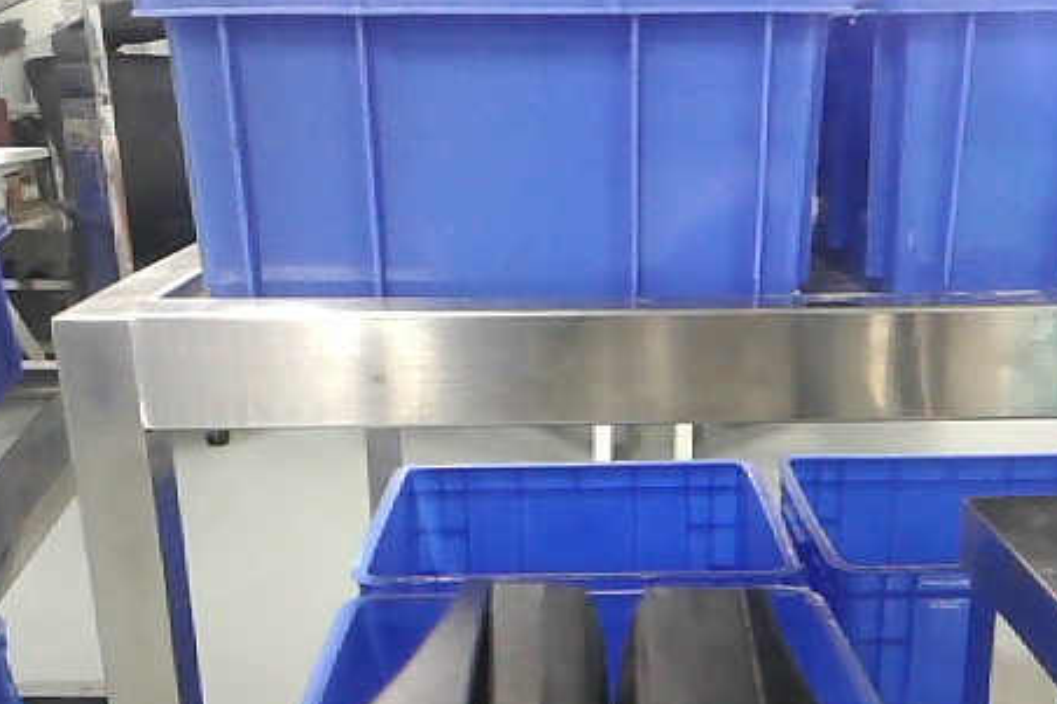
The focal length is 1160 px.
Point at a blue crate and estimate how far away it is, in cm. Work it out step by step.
Location: (560, 141)
Edge pixels: (188, 143), (813, 141)
Apparent span = sqrt((813 - 188)**2 + (143 - 141)**2) = 625 px
Real span ~ 32.0 cm
Depth = focal length * real span / apparent span = 1160 * 32.0 / 625 = 59.4 cm
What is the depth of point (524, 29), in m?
0.575
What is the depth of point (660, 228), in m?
0.612
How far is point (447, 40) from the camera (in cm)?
57.8
